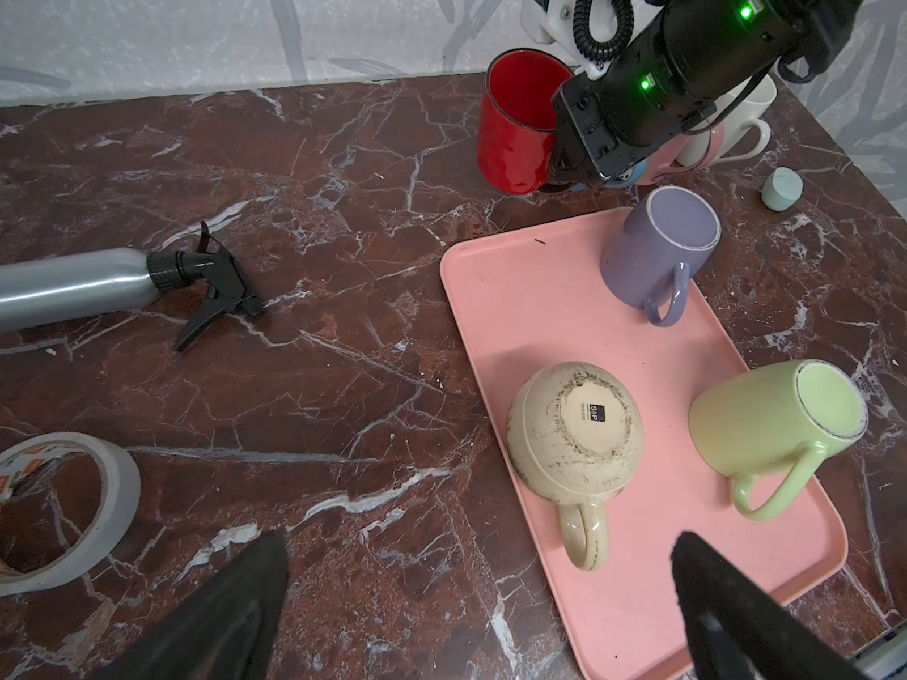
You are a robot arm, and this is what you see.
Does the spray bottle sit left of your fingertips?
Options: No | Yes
Yes
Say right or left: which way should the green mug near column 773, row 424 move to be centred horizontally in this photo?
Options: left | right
left
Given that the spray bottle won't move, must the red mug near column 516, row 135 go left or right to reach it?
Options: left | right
left
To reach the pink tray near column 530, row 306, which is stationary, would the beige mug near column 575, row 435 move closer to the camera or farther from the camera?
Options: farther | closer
farther
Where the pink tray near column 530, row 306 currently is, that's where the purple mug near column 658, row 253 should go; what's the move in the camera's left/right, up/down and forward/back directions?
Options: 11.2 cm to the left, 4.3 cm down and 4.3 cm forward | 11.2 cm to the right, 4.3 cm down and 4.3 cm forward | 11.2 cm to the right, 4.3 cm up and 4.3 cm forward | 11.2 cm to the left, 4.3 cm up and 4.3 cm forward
11.2 cm to the left, 4.3 cm down and 4.3 cm forward
